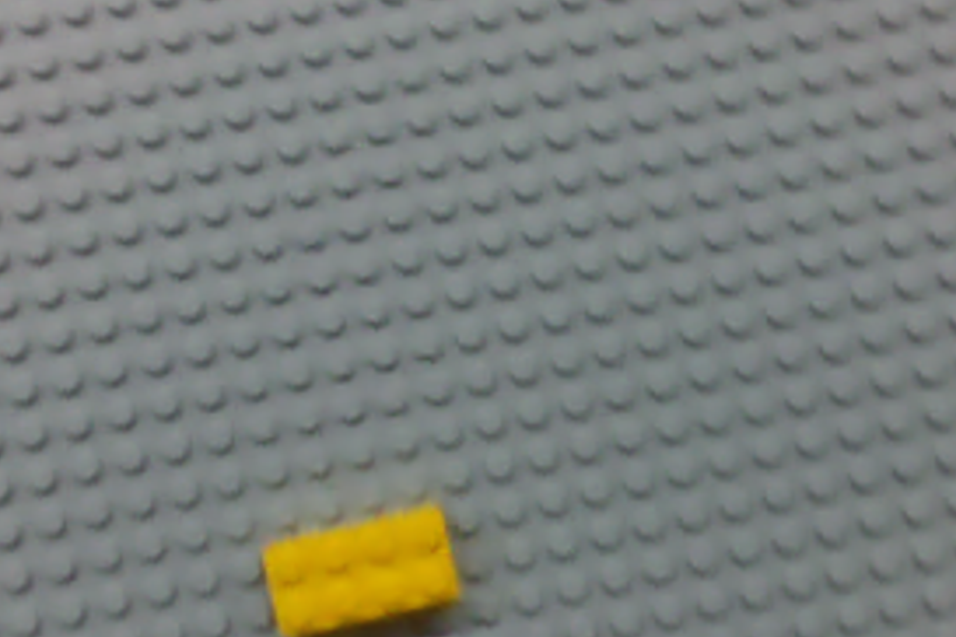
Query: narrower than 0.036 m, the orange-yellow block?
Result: yes
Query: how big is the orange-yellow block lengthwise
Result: 0.033 m
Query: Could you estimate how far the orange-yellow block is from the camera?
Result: 0.275 m
